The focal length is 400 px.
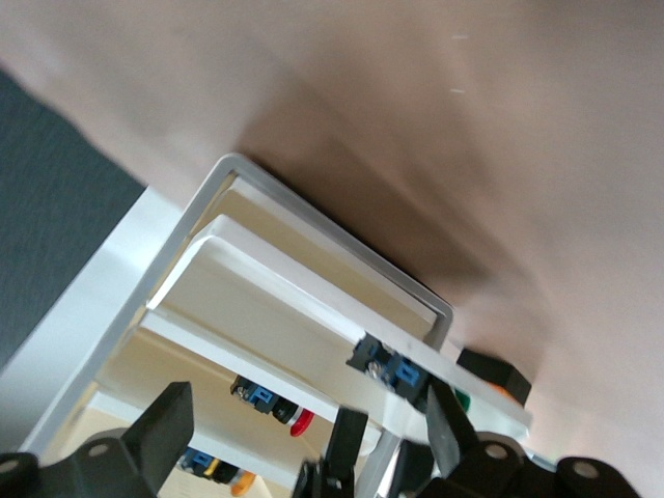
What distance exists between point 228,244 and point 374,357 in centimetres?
12.0

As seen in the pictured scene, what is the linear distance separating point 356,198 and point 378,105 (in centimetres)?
11.7

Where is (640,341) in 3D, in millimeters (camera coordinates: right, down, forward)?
(210, 61, 274)

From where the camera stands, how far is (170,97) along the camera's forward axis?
1.092 ft

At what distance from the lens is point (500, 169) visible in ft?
0.649

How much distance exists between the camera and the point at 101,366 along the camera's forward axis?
0.298 meters

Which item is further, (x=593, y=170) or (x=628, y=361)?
(x=628, y=361)

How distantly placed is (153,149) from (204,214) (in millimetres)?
227

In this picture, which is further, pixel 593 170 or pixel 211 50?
pixel 211 50

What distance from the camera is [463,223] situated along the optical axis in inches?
10.35

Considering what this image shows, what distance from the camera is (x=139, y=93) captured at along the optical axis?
14.27 inches

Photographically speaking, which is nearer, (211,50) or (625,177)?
(625,177)

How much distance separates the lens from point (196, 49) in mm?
248

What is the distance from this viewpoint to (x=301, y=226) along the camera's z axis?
0.367 m

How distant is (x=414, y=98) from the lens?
186mm

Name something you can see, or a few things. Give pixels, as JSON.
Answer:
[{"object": "cabinet", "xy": [258, 300]}]

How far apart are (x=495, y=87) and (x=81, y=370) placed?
0.323m

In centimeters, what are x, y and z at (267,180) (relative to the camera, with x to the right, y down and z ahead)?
(-5.9, -6.4, 35.1)
